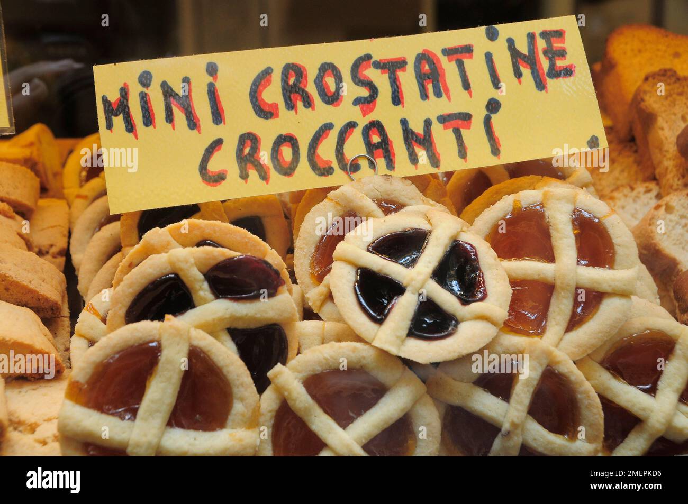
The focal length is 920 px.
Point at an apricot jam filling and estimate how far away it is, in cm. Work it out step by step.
Location: (133, 382)
Edges: (68, 387), (231, 393)
Size in the image = √((231 − 68)² + (393 − 387)²) = 163 px
True size ≈ 5.5 cm
Distance from the camera = focal length × true size / size in the image = 920 × 5.5 / 163 = 31.0 cm
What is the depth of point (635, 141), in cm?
50.0
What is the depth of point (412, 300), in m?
0.33
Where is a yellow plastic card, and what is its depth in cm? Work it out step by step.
Location: (341, 112)
Edges: (100, 136), (589, 84)
Size in the image = √((589 − 100)² + (136 − 84)²) = 492 px
True size ≈ 21.3 cm
Distance from the camera = focal length × true size / size in the image = 920 × 21.3 / 492 = 39.8 cm
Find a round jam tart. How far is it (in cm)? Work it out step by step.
Location: (160, 396)
Edges: (64, 396), (257, 395)
Size in the image = √((257 − 64)² + (396 − 395)²) = 193 px
True size ≈ 6.5 cm
Distance from the camera = focal length × true size / size in the image = 920 × 6.5 / 193 = 31.0 cm
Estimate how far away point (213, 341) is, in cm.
31.3
